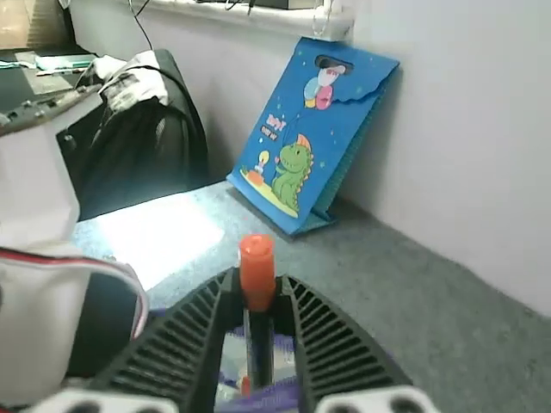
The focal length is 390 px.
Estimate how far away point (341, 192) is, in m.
0.637
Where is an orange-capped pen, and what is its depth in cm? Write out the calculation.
Pixel: (256, 274)
Edge pixels: (239, 273), (274, 272)
Size in pixels = sqrt((274 - 239)^2 + (273 - 272)^2) = 35 px
Physical size: about 1.1 cm
Depth = focal length * physical size / size in pixels = 390 * 1.1 / 35 = 12.3 cm
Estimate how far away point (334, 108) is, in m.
0.532
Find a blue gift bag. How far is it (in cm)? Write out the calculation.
Pixel: (314, 137)
Edge pixels: (270, 219), (345, 45)
Size in pixels = sqrt((345 - 270)^2 + (219 - 45)^2) = 189 px
Physical size: about 26.7 cm
Depth = focal length * physical size / size in pixels = 390 * 26.7 / 189 = 55.1 cm
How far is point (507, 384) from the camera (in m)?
0.352
